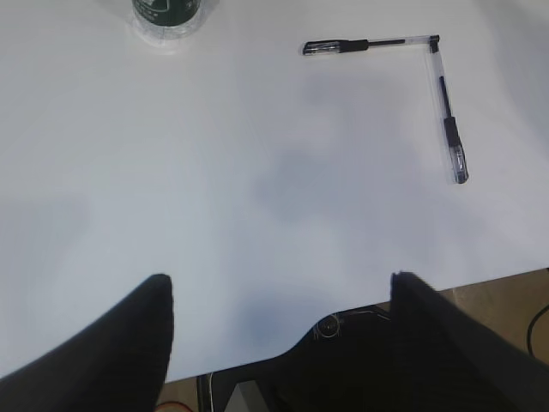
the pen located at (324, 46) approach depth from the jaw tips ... 34 centimeters
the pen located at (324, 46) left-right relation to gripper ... Right
